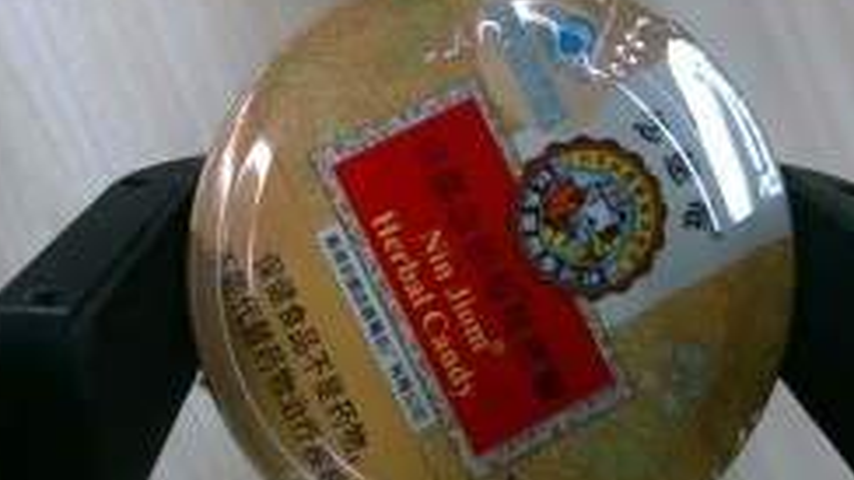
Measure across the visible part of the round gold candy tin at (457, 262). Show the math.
Actual size ~ 6.5 cm
Opposite edges: (190, 262), (792, 262)
Size in pixels = 792 - 190 = 602 px
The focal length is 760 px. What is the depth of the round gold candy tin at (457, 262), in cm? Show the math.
Distance from the camera = focal length * actual size / size in pixels = 760 * 6.5 / 602 = 8.2 cm
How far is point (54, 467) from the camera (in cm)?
6.7
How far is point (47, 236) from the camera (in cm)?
18.3
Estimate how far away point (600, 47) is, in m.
0.08
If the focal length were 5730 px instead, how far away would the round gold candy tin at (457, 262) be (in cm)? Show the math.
Distance from the camera = focal length * actual size / size in pixels = 5730 * 6.5 / 602 = 61.9 cm
